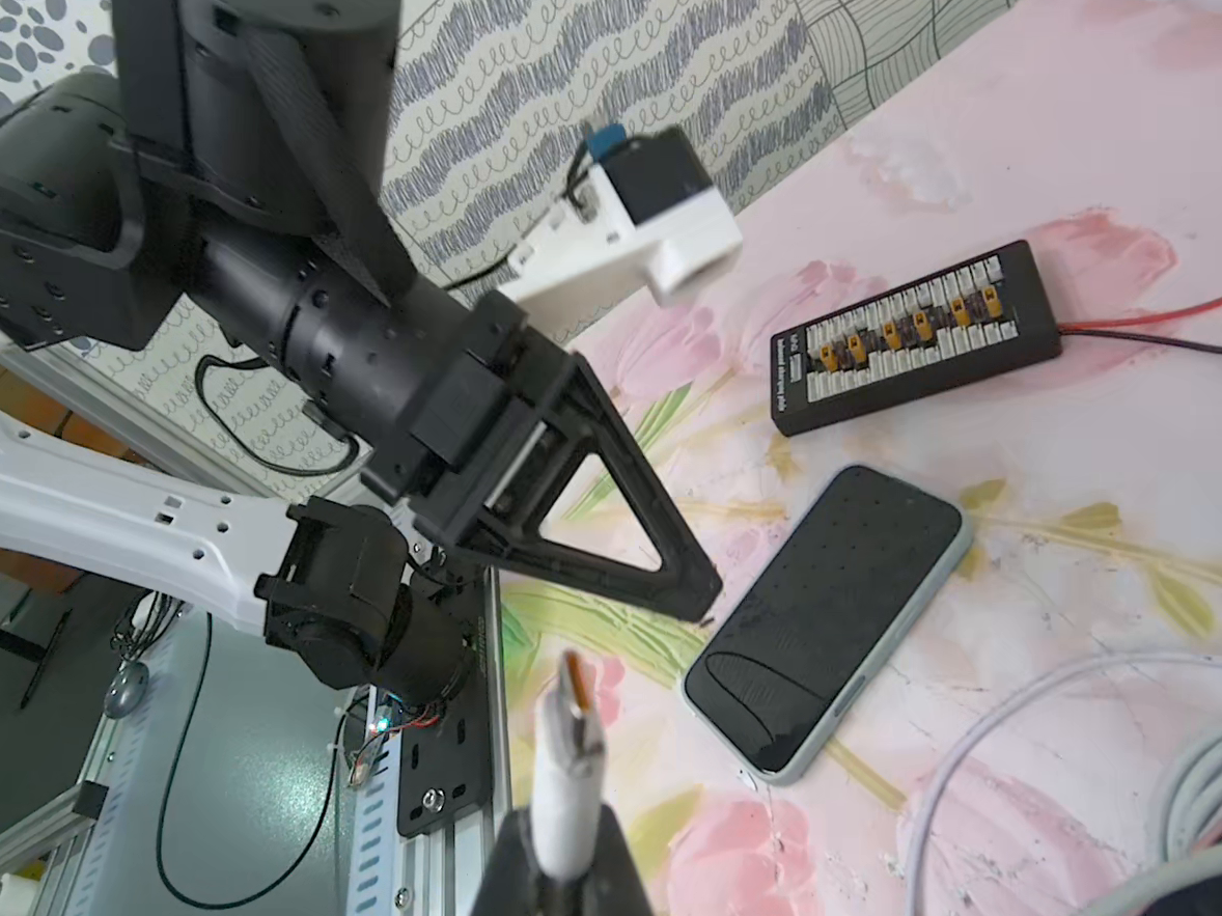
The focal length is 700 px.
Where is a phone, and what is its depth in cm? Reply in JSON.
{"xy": [867, 556], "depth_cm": 33.8}
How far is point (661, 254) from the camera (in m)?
0.232
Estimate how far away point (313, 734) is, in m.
0.553
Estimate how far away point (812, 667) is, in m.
0.326
